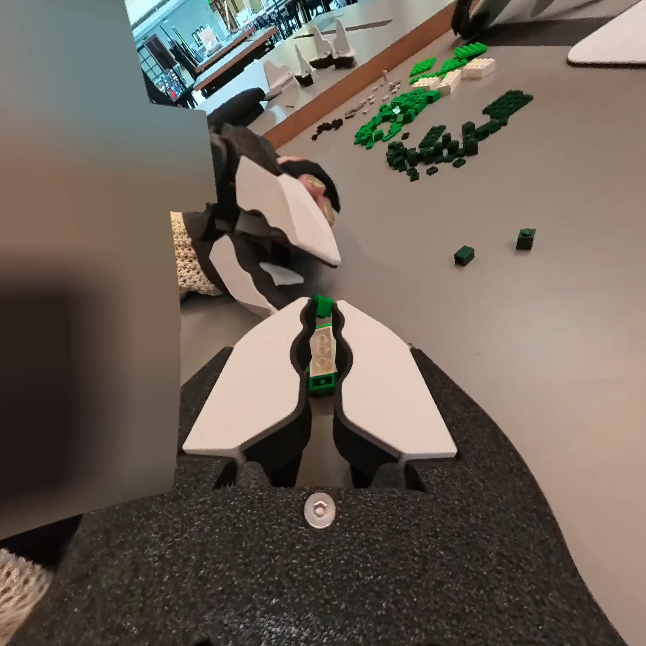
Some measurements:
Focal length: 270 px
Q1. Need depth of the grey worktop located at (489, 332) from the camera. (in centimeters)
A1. Roughly 15.1 cm

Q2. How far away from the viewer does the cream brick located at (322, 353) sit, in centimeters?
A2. Roughly 16.9 cm

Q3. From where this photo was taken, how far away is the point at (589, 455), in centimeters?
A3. Roughly 10.8 cm

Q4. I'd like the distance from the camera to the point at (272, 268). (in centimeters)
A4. Roughly 20.2 cm

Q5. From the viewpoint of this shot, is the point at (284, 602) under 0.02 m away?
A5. No

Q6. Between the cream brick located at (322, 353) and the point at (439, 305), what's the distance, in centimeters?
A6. Roughly 8.2 cm

